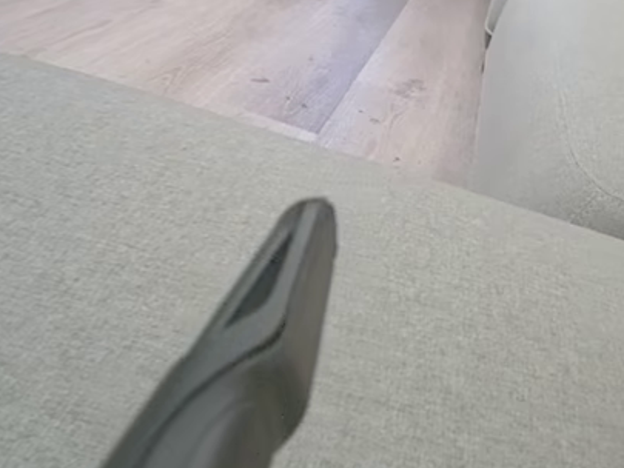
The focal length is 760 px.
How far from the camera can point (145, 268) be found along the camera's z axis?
304mm

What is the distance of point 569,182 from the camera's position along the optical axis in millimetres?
626

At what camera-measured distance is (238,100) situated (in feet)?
4.434

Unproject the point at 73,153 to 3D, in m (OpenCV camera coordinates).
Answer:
(-0.108, -0.038, 0.377)

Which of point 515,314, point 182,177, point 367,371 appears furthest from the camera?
point 182,177

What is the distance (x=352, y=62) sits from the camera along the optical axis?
1.651m

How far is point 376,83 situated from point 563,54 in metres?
0.713

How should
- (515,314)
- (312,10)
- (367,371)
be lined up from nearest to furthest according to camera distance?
(367,371) → (515,314) → (312,10)

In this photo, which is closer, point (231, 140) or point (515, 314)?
point (515, 314)

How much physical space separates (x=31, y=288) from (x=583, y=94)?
0.629m

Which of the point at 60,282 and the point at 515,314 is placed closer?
the point at 60,282

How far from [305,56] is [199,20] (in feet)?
0.750

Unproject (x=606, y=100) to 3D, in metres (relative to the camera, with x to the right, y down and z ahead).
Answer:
(0.303, -0.137, 0.734)

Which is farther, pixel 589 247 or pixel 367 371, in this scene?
pixel 589 247

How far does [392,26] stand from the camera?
76.87 inches

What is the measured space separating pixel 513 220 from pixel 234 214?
168 mm

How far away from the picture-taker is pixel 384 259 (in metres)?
0.342

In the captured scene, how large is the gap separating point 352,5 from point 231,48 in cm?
59.4

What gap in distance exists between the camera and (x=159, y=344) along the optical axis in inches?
10.71

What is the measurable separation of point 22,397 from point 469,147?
126.6cm

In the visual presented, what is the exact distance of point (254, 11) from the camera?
1768 mm

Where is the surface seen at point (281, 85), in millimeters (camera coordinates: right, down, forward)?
(-55, -282, 1453)

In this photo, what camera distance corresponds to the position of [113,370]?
0.849 feet
